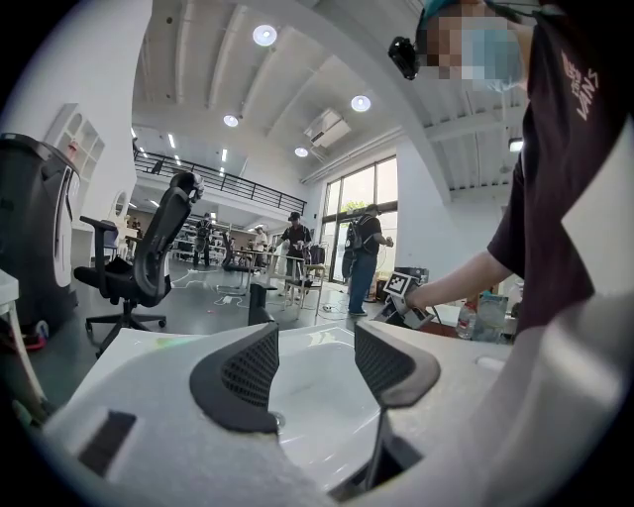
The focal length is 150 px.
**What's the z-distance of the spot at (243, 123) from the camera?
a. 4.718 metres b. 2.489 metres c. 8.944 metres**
a

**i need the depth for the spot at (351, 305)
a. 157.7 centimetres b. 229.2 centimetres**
b

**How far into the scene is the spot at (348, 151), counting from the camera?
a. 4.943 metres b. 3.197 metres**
a

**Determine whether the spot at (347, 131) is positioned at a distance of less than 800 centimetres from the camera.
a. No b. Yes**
b

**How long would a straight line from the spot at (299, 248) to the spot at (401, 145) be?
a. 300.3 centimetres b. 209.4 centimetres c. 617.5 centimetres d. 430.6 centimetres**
d

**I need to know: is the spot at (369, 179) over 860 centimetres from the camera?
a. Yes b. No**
b

